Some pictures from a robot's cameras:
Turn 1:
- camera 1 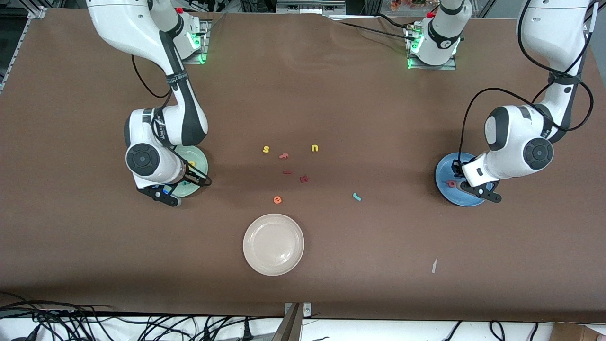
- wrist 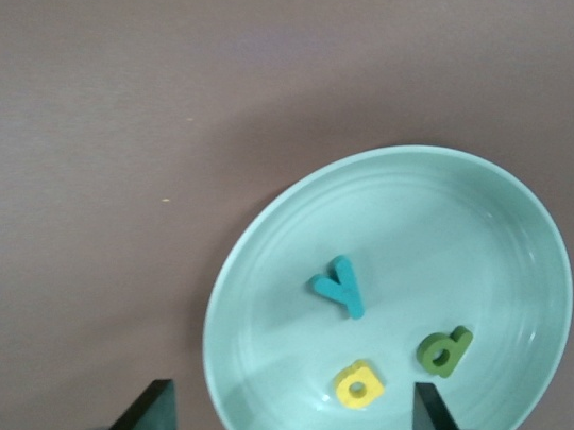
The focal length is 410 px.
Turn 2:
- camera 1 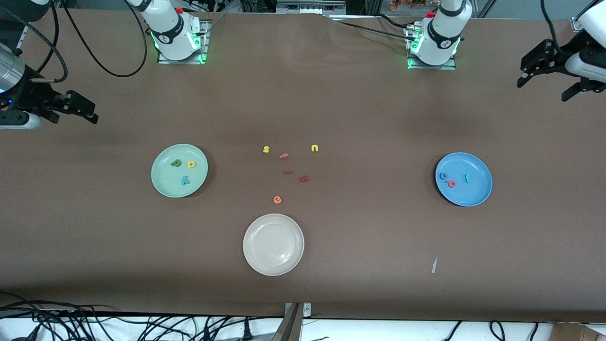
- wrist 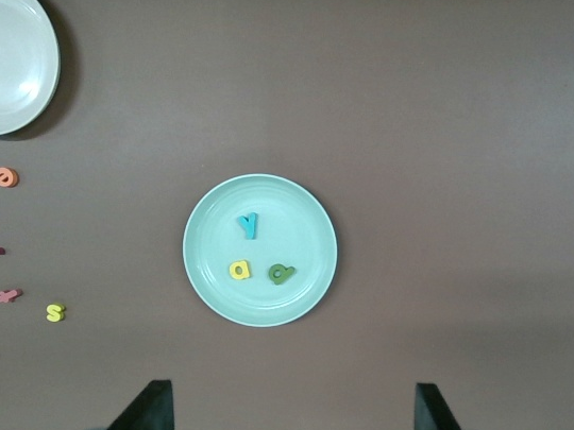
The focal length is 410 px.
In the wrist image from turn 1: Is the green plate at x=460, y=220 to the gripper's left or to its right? right
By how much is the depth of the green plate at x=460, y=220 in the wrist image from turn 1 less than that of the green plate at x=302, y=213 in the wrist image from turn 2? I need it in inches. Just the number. 12.3
